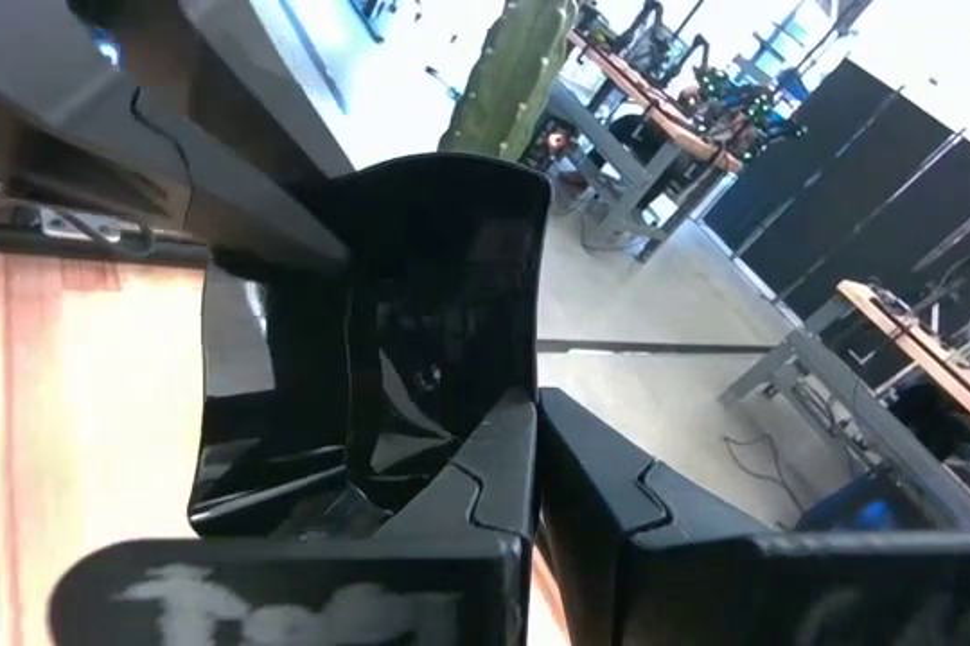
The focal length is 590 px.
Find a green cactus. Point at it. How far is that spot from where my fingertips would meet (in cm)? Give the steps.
Where the fingertips would meet: at (546, 418), depth ≈ 10.9 cm
Green cactus: at (500, 106), depth ≈ 42.1 cm
Ahead = object depth - fingertip depth = 42.1 - 10.9 = 31.2 cm
Right of the fingertips ≈ -0.3 cm
Down from the fingertips ≈ -17.2 cm
Straight-line distance = sqrt(ahead^2 + right^2 + down^2) = sqrt(31.2^2 + (-0.3)^2 + (-17.2)^2) = 35.6 cm
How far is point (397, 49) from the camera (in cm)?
423.6
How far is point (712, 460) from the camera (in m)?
2.534
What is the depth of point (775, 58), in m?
4.266
